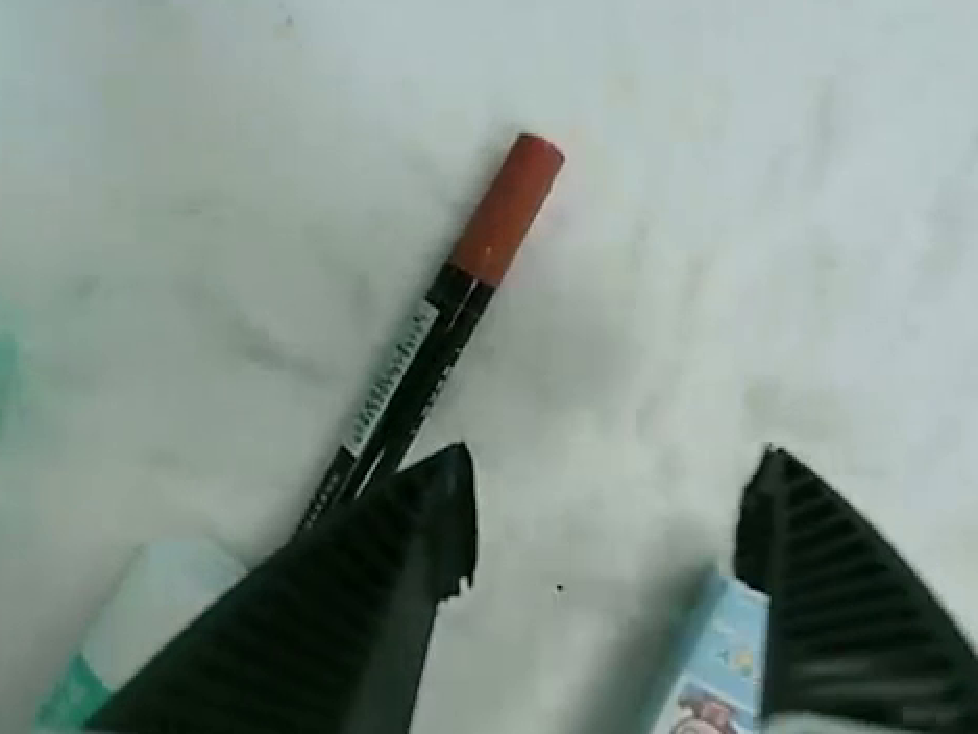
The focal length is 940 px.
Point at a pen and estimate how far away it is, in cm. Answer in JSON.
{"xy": [441, 320], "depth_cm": 15.8}
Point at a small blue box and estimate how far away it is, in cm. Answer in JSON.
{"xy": [695, 730], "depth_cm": 14.4}
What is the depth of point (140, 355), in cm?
17.0
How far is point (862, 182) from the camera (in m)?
0.16
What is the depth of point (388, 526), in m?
0.12
